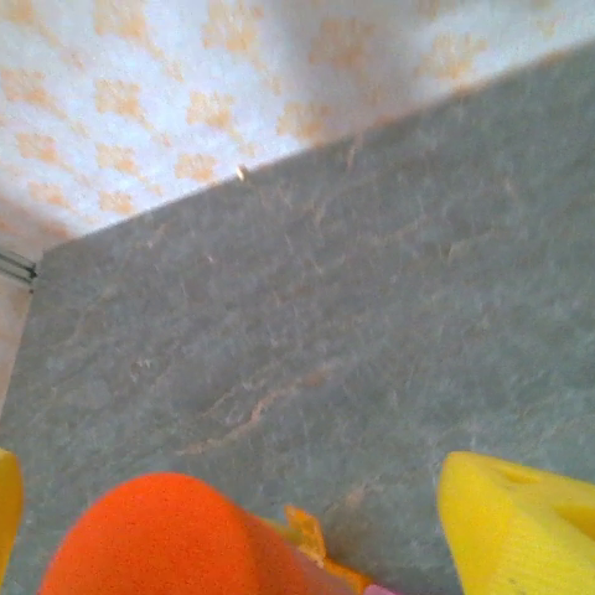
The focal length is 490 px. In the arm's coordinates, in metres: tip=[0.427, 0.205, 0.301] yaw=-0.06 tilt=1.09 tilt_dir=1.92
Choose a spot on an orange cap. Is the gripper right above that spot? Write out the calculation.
Orange cap: pixel (163, 536)
Spot straight below the gripper: (511, 527)
Error right in the picture: about -0.015 m
Error up in the picture: about -0.010 m
Picture right, in the arm's axes = (cos(yaw), sin(yaw)) = (cos(-0.06), sin(-0.06)) = (0.998, -0.060)
Picture up, in the arm's axes = (-sin(yaw), cos(yaw)) = (0.060, 0.998)
Move = error right * picture right + error up * picture up = -0.015 * (0.998, -0.060) + (-0.010) * (0.060, 0.998) = (-0.016, -0.009) m
Goal = tip + move = (0.427, 0.205) + (-0.016, -0.009) = (0.411, 0.196) m
Distance to move = sqrt((-0.016)^2 + (-0.009)^2) = 0.018 m
Lined up (within 0.02 m)? 0.018 < 0.02, so yes
